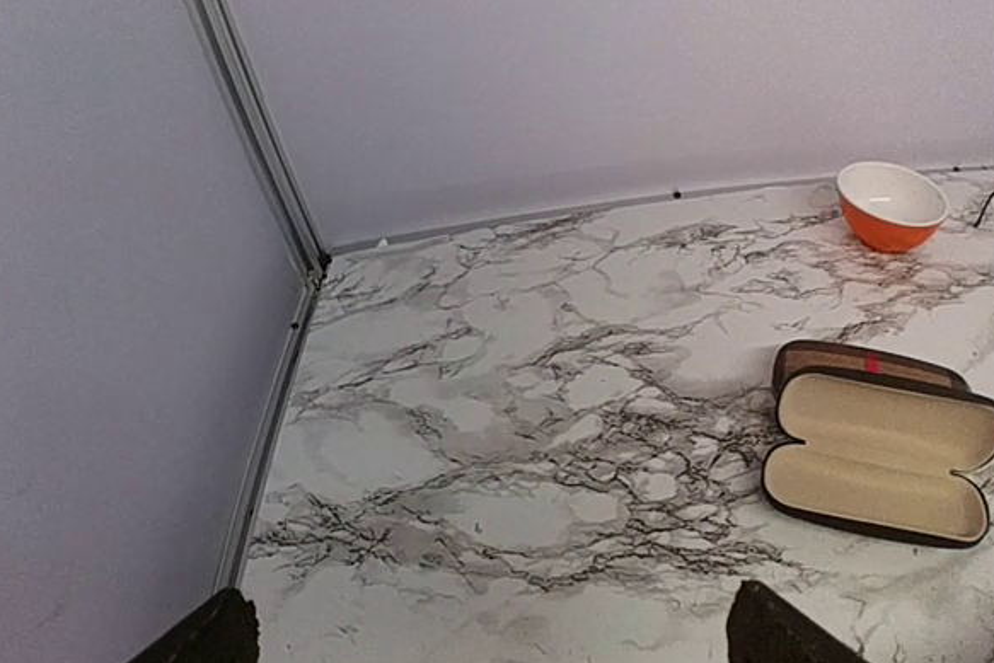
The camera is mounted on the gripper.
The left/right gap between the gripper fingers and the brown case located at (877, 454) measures 254 millimetres to the right.
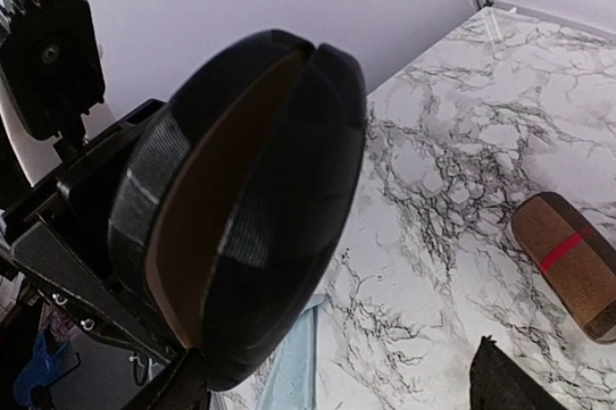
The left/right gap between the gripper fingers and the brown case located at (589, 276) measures 198 millimetres to the right.
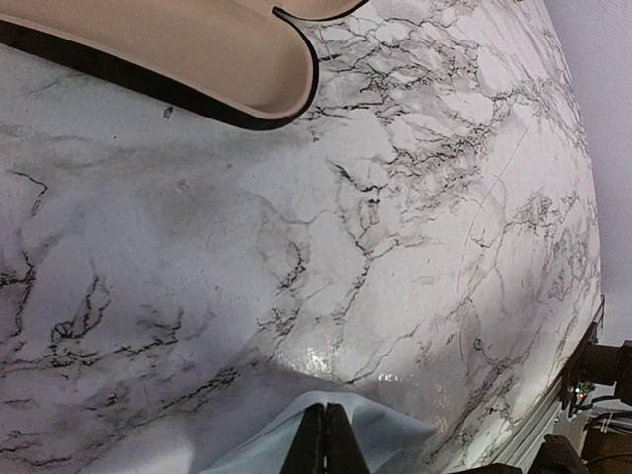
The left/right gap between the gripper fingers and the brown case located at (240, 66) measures 34 millimetres to the left.
